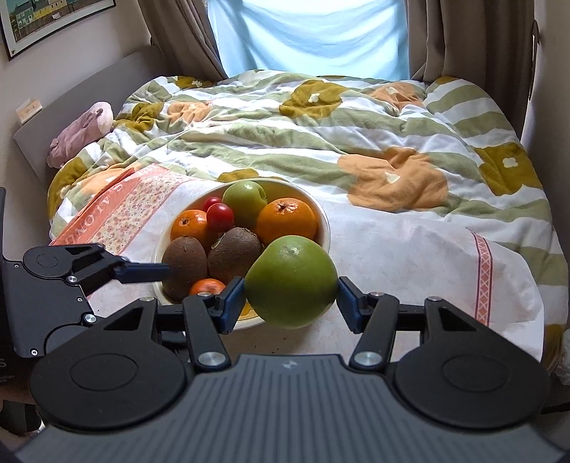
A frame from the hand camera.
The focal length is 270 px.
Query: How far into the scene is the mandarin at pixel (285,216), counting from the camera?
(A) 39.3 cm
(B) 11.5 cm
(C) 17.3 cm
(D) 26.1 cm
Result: D
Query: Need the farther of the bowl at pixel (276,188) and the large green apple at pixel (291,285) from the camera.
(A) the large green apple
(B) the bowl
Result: B
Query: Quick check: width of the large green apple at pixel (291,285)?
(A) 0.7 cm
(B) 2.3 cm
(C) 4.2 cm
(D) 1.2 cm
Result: C
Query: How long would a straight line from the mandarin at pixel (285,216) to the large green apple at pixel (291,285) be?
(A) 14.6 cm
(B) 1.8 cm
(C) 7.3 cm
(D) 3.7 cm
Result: A
